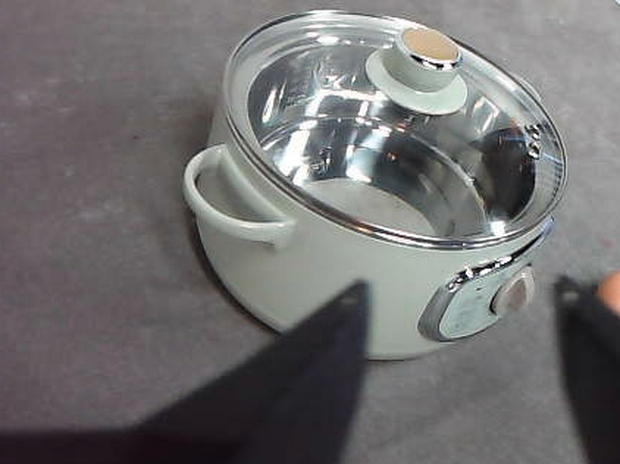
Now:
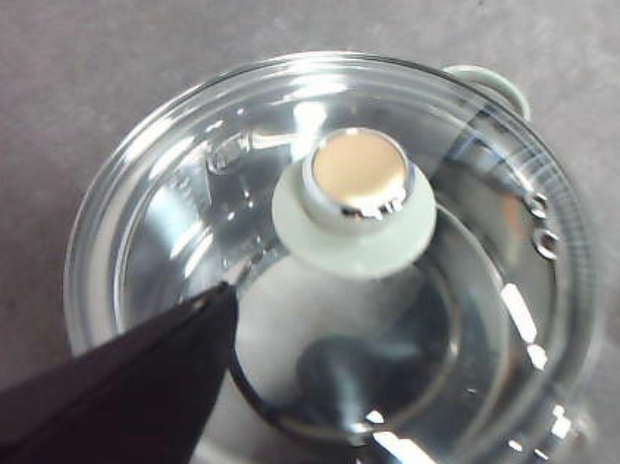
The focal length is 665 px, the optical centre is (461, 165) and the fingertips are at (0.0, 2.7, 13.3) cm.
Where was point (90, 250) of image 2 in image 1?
[244, 59]
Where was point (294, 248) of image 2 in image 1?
[376, 84]
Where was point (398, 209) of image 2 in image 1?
[445, 72]
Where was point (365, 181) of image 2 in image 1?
[431, 53]
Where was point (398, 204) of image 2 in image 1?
[446, 68]
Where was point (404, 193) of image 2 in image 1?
[452, 68]
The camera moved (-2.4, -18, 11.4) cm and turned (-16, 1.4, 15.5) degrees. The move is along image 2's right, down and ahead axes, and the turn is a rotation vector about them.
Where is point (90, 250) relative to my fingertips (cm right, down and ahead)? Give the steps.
Match in image 1: (244, 59)
Lens distortion: small
With the camera's turn undone = (244, 59) rotated by (16, -1.4, -15.5) degrees = (160, -73)
Shift in y = -73 − 250 = -323 px
Pixels from centre = -73 − 165 = -238 px
Depth = (focal length × move down − pixels from centre × move ahead) / shift = (665 × (-18) − (-238) × 11.4) / (-323) = (-11970 − (-2713.2)) / (-323) = -9256.8 / (-323) = 28.7 cm
Right of the camera ≈ -15.8 cm
Down from the camera ≈ 3.6 cm
Offset = (right, down, depth) − fingertips = (-15.8, 3.6, 28.7) − (0.0, 2.7, 13.3) = (-15.8, 0.9, 15.4) cm
Between the fingers? no
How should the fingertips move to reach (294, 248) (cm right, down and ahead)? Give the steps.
Match in image 1: (376, 84)
Lens distortion: small
With the camera's turn undone = (376, 84) rotated by (16, -1.4, -15.5) degrees = (306, -84)
Shift in y = -84 − 248 = -332 px
Pixels from centre = -84 − 165 = -249 px
Depth = (focal length × move down − pixels from centre × move ahead) / shift = (665 × (-18) − (-249) × 11.4) / (-332) = (-11970 − (-2838.6)) / (-332) = -9131.4 / (-332) = 27.5 cm
Right of the camera = (x − centre x) × depth / focal length = (294 − 461) × 27.5 / 665 = -6.9 cm
Down from the camera = (y − centre y) × depth / focal length = (248 − 165) × 27.5 / 665 = 3.4 cm
Offset = (right, down, depth) − fingertips = (-6.9, 3.4, 27.5) − (0.0, 2.7, 13.3) = (-6.9, 0.7, 14.2) cm
Between the fingers? no
